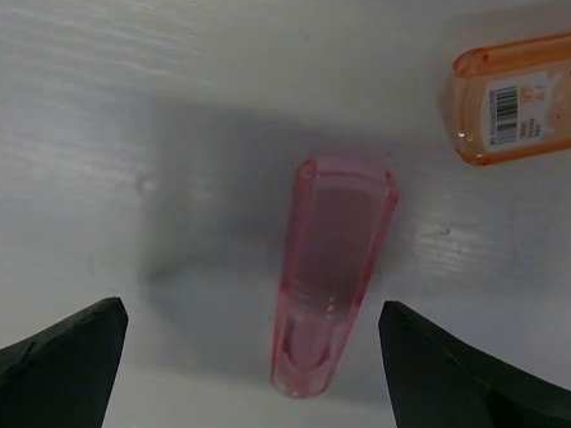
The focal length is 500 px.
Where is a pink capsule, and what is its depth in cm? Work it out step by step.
Position in the image: (330, 271)
Edges: (281, 269), (368, 283)
Apparent size = √((368 − 281)² + (283 − 269)²) = 88 px
Actual size ≈ 2.6 cm
Distance = focal length × actual size / apparent size = 500 × 2.6 / 88 = 14.8 cm
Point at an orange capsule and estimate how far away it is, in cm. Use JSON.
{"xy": [565, 84], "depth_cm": 10.8}
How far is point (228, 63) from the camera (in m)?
0.123
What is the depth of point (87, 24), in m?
0.121
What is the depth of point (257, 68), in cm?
12.3
